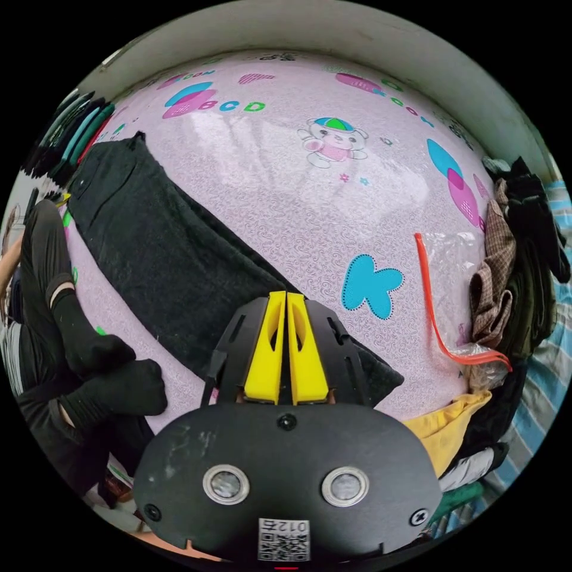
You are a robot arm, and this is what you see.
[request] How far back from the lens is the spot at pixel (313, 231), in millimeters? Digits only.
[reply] 242
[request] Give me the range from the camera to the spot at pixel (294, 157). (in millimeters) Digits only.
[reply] 241
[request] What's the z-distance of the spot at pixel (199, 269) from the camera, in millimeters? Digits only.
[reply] 235
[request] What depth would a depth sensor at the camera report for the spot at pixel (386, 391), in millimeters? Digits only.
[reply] 223
